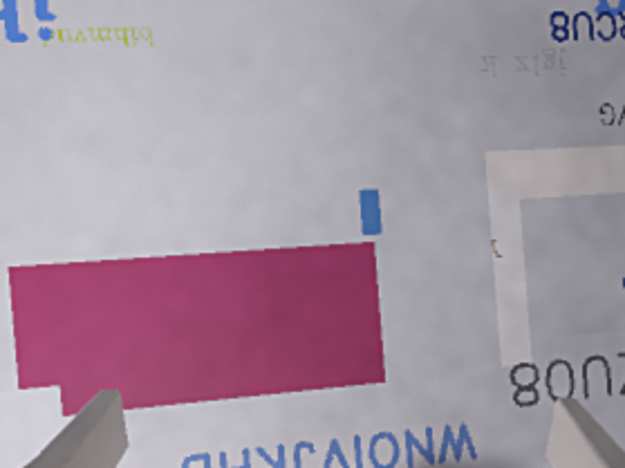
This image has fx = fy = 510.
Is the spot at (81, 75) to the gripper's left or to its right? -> left
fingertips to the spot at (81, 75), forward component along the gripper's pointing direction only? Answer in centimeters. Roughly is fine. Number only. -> 9
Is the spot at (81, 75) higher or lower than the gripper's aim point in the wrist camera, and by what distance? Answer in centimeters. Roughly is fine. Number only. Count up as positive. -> +7
